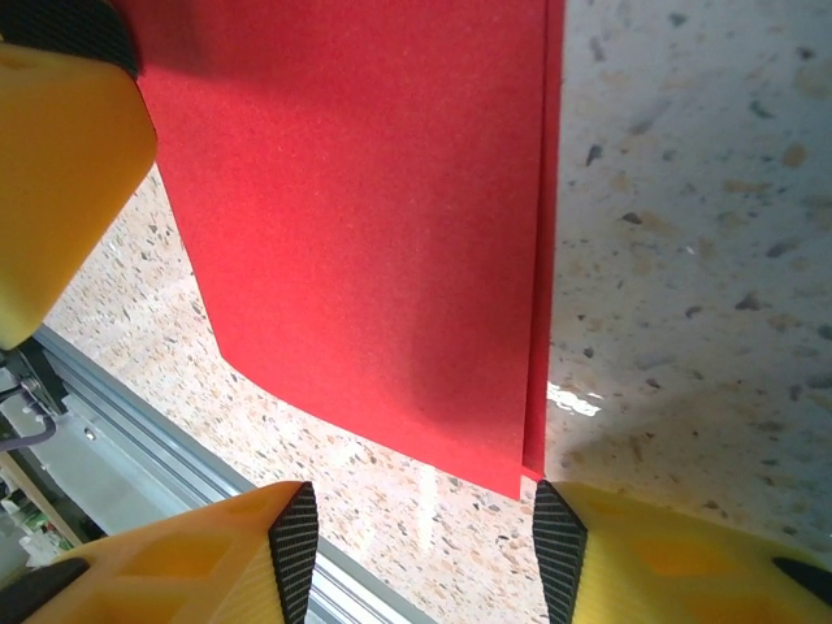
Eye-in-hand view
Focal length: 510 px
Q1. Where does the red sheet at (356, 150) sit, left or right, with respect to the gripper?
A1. Left!

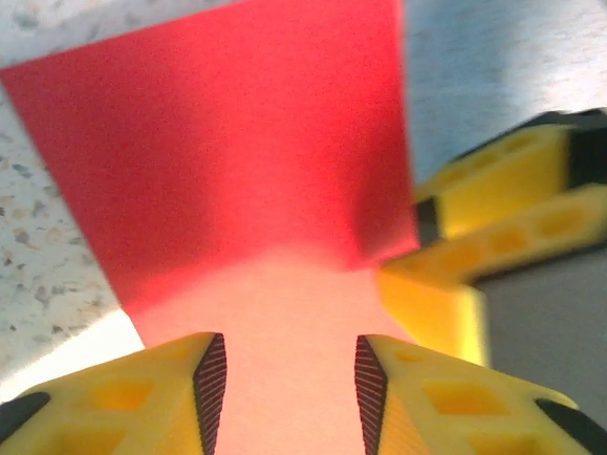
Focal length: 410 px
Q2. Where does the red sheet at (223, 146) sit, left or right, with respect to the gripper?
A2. Left!

